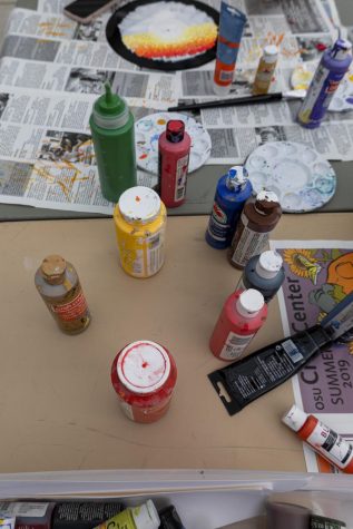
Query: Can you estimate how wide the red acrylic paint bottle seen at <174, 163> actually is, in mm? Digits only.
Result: 43
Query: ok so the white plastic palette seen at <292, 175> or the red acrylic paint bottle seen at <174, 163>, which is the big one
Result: white plastic palette
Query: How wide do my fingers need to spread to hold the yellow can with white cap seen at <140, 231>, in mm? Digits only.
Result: 65
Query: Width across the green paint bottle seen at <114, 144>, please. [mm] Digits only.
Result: 59
